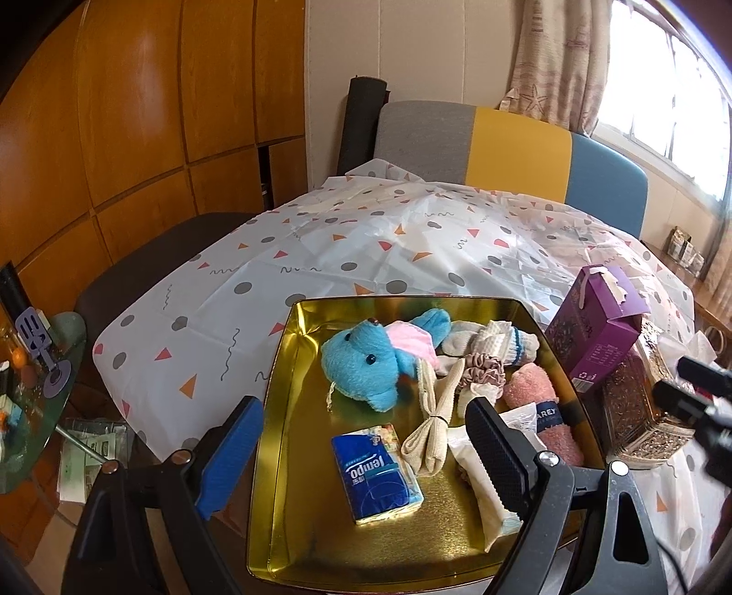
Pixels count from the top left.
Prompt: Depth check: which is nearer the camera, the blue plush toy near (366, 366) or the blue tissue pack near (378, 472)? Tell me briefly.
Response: The blue tissue pack, it seems.

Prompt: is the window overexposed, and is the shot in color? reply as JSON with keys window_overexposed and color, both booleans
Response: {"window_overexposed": true, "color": true}

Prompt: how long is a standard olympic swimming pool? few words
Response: 50 metres

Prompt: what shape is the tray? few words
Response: rectangular with rounded corners

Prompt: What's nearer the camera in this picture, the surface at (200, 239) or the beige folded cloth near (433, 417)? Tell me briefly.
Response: It's the beige folded cloth near (433, 417).

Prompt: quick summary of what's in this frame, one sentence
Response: A gripper reaches over a shiny gold tray holding a blue plush toy, a blue packet and some cloth items, on a bed-like surface under a patterned sheet, with a purple box to the right.

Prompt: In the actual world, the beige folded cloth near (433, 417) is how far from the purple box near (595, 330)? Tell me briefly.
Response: It's about 0.188 m.

